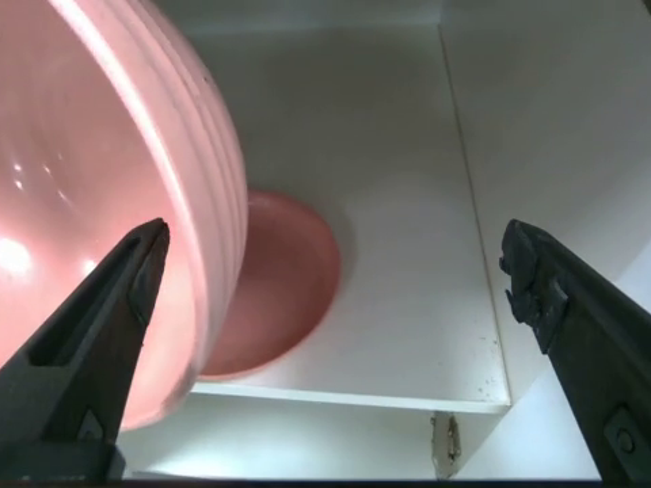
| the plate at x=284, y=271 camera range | 12 in. |
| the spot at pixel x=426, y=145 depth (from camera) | 15 in. |
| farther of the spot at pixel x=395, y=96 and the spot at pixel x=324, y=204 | The spot at pixel x=395, y=96. |
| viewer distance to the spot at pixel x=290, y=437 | 20 in. |
